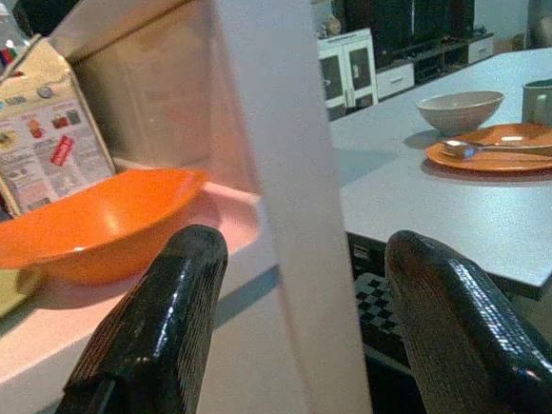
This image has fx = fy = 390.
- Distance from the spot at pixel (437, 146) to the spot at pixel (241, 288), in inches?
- Around 20.4 inches.
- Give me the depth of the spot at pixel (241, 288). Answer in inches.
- It's about 14.0 inches away.
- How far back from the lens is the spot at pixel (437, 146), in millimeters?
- Estimated at 710 millimeters.
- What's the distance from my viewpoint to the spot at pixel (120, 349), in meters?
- Roughly 0.060 meters.
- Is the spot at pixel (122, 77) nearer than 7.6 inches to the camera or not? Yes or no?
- no
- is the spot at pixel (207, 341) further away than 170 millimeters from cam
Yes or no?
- no
